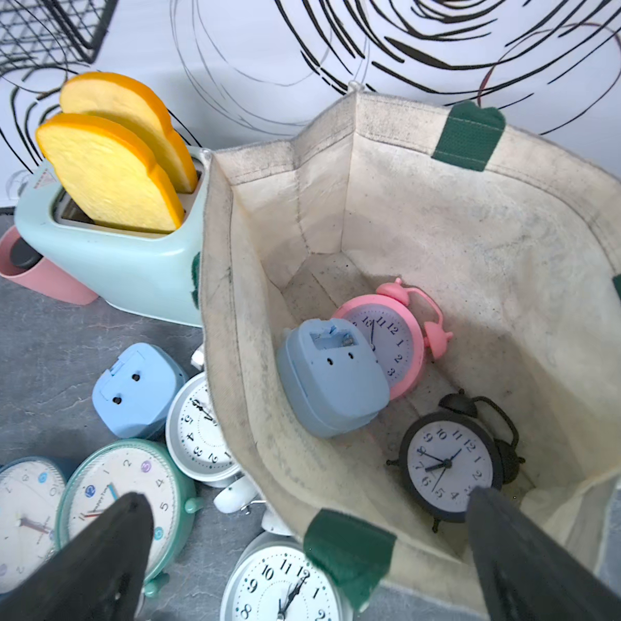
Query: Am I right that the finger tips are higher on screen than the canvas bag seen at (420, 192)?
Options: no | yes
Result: no
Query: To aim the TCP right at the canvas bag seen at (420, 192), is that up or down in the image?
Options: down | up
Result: up
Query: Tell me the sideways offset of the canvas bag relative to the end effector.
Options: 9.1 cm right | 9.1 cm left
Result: 9.1 cm right
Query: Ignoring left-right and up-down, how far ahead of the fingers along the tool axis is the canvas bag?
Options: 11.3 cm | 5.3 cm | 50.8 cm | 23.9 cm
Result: 23.9 cm
